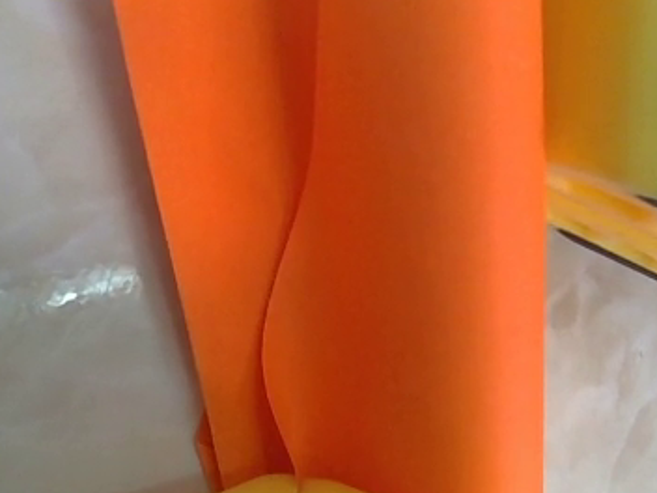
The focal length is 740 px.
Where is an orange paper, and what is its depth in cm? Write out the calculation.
Position in the image: (351, 58)
Opposite edges: (156, 181), (542, 174)
Apparent span = √((542 − 156)² + (181 − 174)²) = 386 px
Physical span ≈ 4.3 cm
Distance from the camera = focal length × physical span / apparent span = 740 × 4.3 / 386 = 8.2 cm
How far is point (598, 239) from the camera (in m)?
0.109
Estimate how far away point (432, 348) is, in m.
0.079
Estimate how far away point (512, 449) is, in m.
0.082
